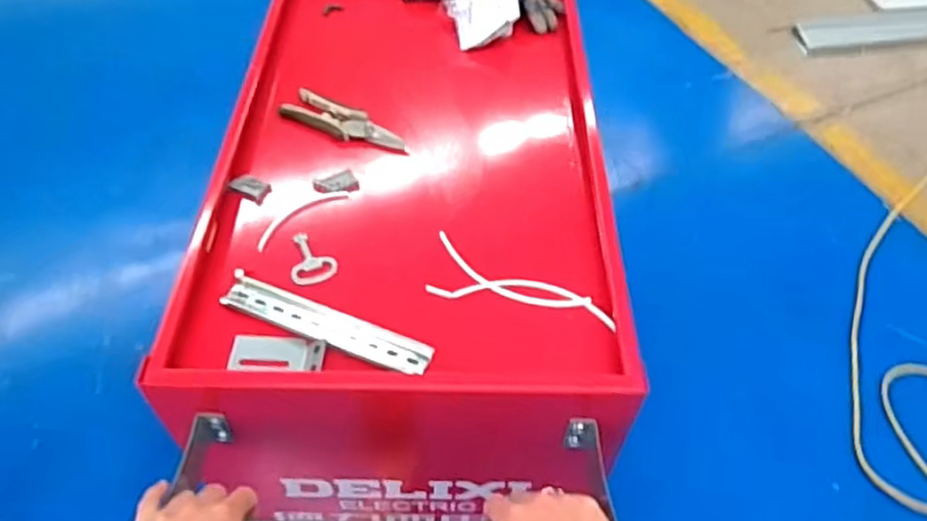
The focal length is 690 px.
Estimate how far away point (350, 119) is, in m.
0.814
